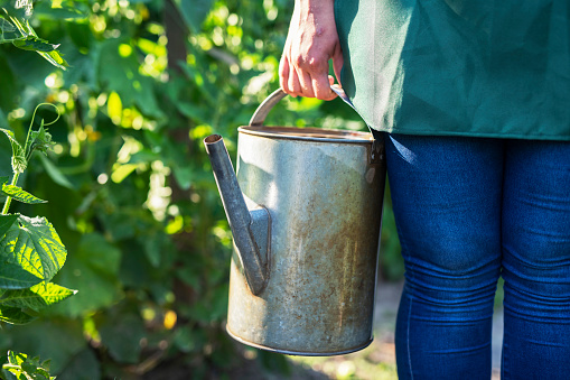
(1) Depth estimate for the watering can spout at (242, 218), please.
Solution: 52.0 in.
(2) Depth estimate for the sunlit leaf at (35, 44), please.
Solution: 45.0 in.
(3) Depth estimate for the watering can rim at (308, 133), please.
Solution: 61.6 in.
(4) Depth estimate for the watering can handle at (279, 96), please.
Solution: 58.3 in.
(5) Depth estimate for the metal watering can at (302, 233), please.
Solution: 52.7 in.
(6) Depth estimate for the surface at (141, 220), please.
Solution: 71.8 in.
